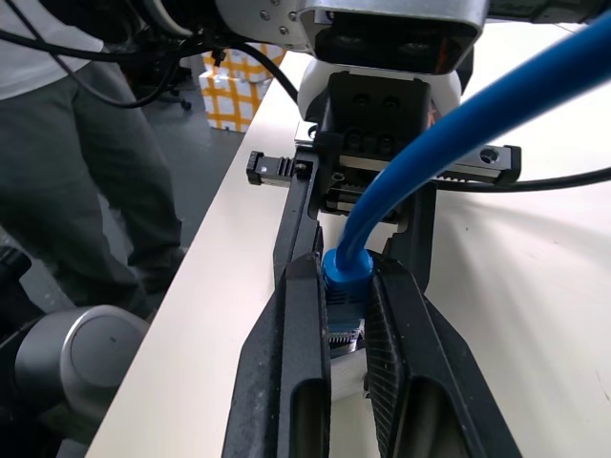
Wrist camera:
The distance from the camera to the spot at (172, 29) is 0.193 m.
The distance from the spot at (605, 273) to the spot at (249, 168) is 0.171 m.
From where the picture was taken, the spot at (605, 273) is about 0.173 m away.
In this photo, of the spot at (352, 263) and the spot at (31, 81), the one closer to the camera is the spot at (352, 263).
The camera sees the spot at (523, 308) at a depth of 0.165 m.
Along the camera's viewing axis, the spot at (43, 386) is 0.276 m out.
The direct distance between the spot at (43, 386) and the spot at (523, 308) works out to 0.321 m.
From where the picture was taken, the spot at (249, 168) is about 0.152 m away.
